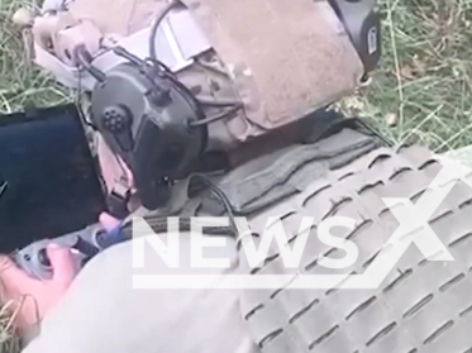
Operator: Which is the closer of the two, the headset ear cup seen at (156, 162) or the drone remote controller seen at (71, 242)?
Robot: The headset ear cup.
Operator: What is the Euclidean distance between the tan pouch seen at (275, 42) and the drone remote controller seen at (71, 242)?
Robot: About 38.2 centimetres.
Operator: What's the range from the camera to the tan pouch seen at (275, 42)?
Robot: About 149.8 centimetres.
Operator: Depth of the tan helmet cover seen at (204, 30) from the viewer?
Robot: About 147.7 centimetres.
